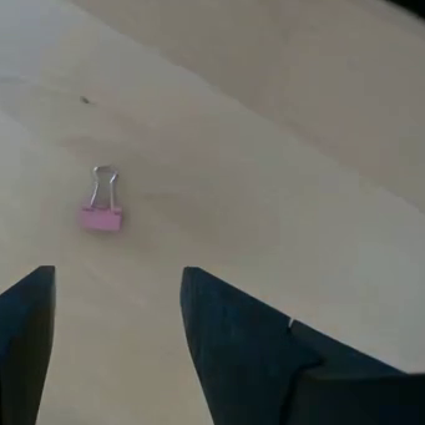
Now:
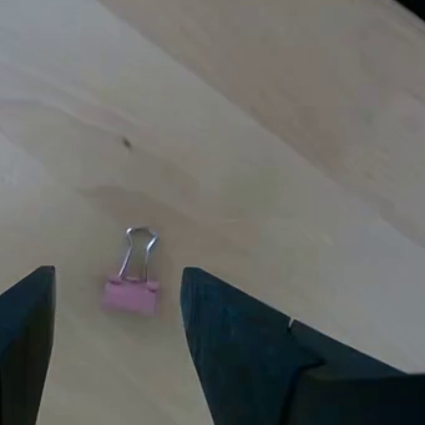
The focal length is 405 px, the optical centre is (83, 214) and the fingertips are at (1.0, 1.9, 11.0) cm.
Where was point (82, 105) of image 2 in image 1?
[51, 77]
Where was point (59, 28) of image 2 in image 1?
[26, 17]
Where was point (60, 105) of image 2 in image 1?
[33, 78]
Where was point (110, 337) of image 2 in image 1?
[88, 252]
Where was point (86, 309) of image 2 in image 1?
[68, 233]
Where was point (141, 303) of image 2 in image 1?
[110, 225]
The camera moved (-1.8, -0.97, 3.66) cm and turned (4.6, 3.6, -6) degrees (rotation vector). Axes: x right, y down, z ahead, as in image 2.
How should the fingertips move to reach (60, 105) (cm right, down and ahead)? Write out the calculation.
Same point in image 1: (33, 78)
Lens distortion: small
Corrected for the turn = (33, 78) rotated by (-4.6, -3.6, 6) degrees = (21, 107)
Disparity in x = 21 − 60 = -39 px
Pixels from centre = 21 − 83 = -62 px
Depth = (focal length × move right − pixels from centre × move ahead) ÷ disparity = (405 × (-1.8) − (-62) × 3.66) ÷ (-39) = (-729 − (-226.92)) ÷ (-39) = -502.08 ÷ (-39) = 12.9 cm
Right of the camera = (x − centre x) × depth ÷ focal length = (60 − 83) × 12.9 ÷ 405 = -0.7 cm
Down from the camera = (y − centre y) × depth ÷ focal length = (105 − 214) × 12.9 ÷ 405 = -3.5 cm
Offset = (right, down, depth) − fingertips = (-0.7, -3.5, 12.9) − (1.0, 1.9, 11.0) = (-1.7, -5.4, 1.9) cm
Between the fingers? no
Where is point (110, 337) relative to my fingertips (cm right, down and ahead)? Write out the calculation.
Same point in image 1: (88, 252)
Lens distortion: small
Corrected for the turn = (88, 252) rotated by (-4.6, -3.6, 6) degrees = (57, 284)
Disparity in x = 57 − 110 = -53 px
Pixels from centre = 57 − 83 = -26 px
Depth = (focal length × move right − pixels from centre × move ahead) ÷ disparity = (405 × (-1.8) − (-26) × 3.66) ÷ (-53) = (-729 − (-95.16)) ÷ (-53) = -633.84 ÷ (-53) = 12.0 cm
Right of the camera = (x − centre x) × depth ÷ focal length = (110 − 83) × 12.0 ÷ 405 = 0.8 cm
Down from the camera = (y − centre y) × depth ÷ focal length = (337 − 214) × 12.0 ÷ 405 = 3.6 cm
Offset = (right, down, depth) − fingertips = (0.8, 3.6, 12.0) − (1.0, 1.9, 11.0) = (-0.2, 1.7, 1.0) cm
Between the fingers? no
